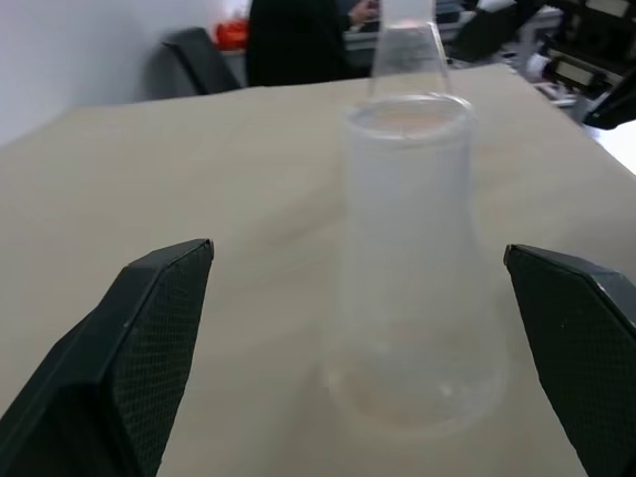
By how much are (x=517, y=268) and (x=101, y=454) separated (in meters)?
0.09

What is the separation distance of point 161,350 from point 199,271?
27 mm

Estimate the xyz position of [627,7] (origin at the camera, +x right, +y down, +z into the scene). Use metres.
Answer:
(0.154, -0.115, 0.208)

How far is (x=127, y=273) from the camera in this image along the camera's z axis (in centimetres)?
7.4

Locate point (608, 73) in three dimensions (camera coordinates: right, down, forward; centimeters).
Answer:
(15.5, -8.8, 22.5)

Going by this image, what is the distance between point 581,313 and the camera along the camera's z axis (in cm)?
7.1

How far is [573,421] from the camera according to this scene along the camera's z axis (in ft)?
0.24

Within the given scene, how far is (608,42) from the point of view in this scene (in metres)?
0.22

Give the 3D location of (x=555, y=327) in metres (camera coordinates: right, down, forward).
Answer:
(0.044, 0.016, 0.079)

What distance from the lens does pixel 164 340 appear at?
72mm

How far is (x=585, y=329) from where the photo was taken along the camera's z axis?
0.07 metres

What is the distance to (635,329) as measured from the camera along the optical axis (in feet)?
0.20

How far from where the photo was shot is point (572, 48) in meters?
0.23

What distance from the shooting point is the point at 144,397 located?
66mm

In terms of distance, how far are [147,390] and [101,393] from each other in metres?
0.01
